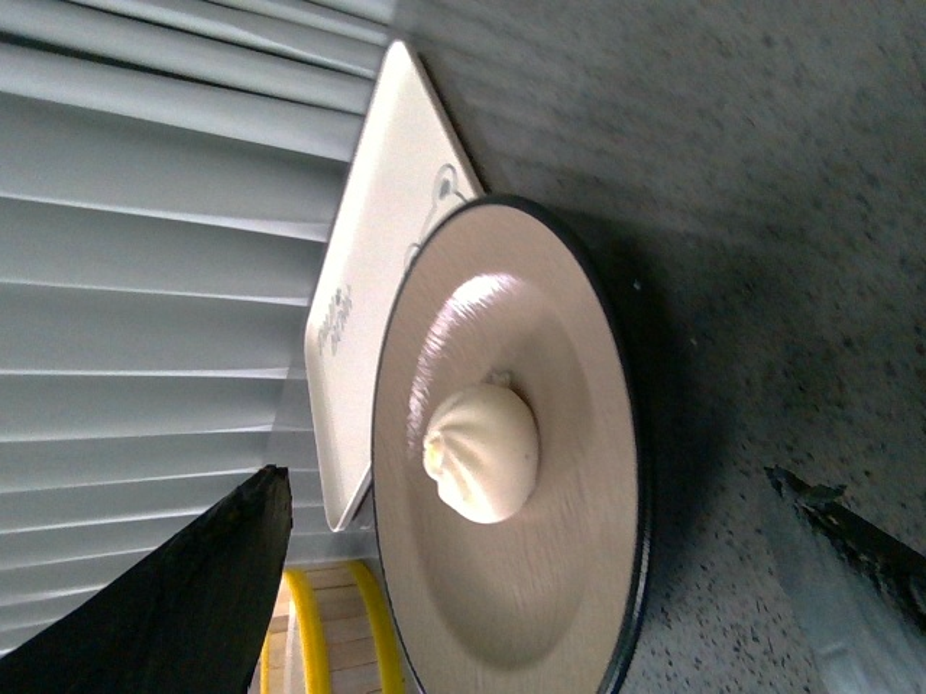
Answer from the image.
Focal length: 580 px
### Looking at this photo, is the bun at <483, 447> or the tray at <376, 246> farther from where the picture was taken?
the tray

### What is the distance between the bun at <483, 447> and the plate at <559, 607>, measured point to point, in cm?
7 cm

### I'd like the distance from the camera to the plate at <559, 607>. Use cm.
21 cm

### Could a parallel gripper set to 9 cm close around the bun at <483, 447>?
yes

